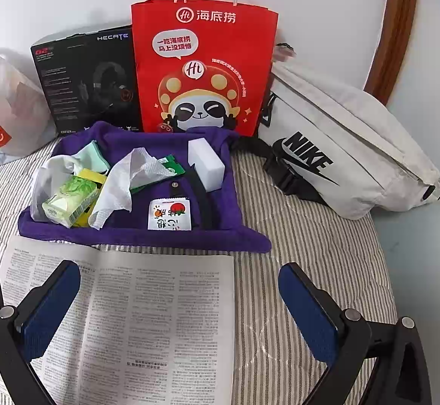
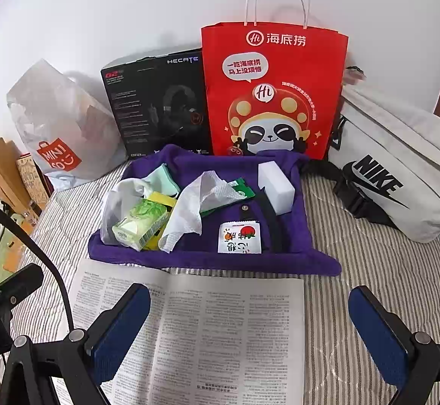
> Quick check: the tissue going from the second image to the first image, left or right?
left
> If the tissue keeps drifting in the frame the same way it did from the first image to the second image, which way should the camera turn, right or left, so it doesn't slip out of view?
right
